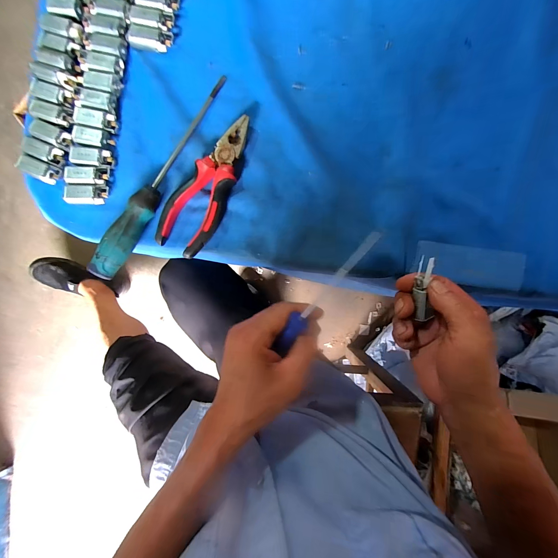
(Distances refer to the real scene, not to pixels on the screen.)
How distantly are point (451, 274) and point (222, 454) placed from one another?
0.948ft

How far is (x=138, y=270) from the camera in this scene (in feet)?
3.146

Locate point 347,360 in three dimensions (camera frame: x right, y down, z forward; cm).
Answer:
(22.3, 26.6, 90.3)

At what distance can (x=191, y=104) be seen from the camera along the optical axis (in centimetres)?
31.1

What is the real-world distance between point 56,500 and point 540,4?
1770mm

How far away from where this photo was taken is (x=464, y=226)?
0.982ft

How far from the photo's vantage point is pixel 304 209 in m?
0.303

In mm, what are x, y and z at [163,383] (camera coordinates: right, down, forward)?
(-230, 209, 546)

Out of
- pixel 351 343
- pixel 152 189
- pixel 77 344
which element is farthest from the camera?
pixel 77 344

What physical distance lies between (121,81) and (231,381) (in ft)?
1.125

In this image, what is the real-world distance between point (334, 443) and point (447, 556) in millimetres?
138

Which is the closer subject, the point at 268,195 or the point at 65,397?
the point at 268,195

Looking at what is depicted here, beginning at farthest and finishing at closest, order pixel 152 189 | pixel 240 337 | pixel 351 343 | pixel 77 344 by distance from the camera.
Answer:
1. pixel 77 344
2. pixel 351 343
3. pixel 152 189
4. pixel 240 337

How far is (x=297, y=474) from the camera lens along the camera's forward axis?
0.290 m

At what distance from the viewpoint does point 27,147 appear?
0.303 m

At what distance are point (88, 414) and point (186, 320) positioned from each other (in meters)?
1.016

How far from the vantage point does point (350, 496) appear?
0.280 m

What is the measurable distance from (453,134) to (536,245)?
14.6 cm

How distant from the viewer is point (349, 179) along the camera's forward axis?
0.301 metres

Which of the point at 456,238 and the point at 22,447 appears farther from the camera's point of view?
the point at 22,447

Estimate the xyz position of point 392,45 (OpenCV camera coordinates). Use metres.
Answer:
(0.123, -0.253, 0.307)

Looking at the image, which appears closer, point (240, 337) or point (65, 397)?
point (240, 337)

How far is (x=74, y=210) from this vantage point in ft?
1.017
